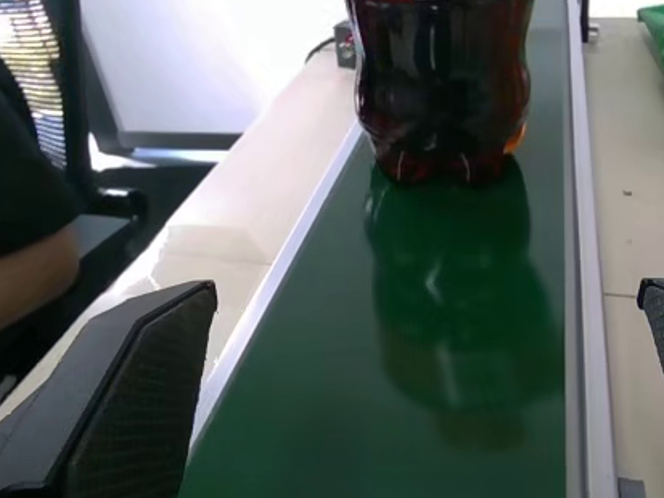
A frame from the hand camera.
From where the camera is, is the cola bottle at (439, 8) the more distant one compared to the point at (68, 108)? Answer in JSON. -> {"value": false}
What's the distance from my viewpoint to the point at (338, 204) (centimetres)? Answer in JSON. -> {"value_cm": 21.4}
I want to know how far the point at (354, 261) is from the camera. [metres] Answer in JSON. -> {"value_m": 0.186}
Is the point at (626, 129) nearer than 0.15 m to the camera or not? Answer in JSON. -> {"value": false}
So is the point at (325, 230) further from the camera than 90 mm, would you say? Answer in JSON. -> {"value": true}
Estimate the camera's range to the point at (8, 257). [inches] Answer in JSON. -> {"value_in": 17.3}
